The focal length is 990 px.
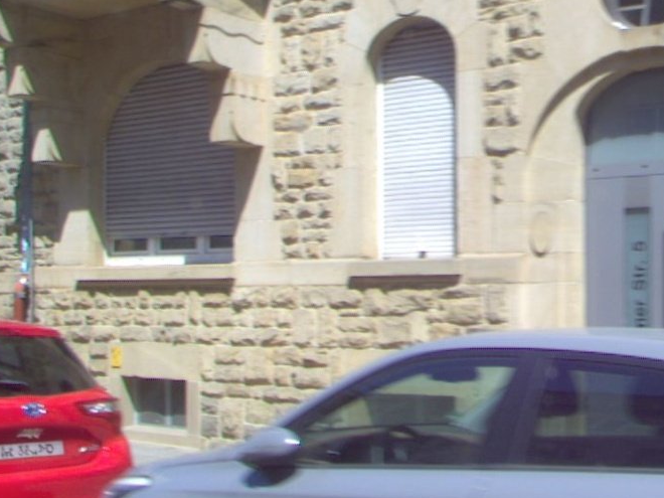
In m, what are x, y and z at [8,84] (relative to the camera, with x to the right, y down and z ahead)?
(-3.65, -1.83, 12.47)

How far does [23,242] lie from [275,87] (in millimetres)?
4155

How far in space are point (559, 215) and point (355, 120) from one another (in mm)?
2246

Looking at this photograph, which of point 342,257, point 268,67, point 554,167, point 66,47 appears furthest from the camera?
point 66,47

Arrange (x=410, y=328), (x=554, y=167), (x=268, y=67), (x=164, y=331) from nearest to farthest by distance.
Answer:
(x=554, y=167)
(x=410, y=328)
(x=268, y=67)
(x=164, y=331)

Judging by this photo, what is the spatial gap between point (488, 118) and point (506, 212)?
77cm

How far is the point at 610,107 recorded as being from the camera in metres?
7.65

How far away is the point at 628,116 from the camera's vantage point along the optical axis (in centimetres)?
756

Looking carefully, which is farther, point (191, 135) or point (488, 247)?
point (191, 135)

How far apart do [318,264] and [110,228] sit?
3288mm

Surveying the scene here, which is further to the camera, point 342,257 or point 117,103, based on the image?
point 117,103

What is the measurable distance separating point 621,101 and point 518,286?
1.64 metres

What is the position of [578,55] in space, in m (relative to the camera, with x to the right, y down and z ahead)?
(1.91, -1.45, 7.50)

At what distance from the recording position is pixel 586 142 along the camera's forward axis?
7.75m

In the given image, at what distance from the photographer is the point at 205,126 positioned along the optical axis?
10.6 metres

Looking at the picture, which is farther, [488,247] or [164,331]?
[164,331]

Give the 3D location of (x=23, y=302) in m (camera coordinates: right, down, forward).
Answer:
(-3.36, 0.59, 11.92)

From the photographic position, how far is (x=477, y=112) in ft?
26.6

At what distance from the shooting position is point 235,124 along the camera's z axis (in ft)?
30.9

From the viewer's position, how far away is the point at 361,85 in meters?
8.95

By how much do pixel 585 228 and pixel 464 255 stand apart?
40.8 inches

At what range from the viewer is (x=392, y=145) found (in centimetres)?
898

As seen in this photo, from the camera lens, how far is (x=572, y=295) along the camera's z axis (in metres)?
7.57
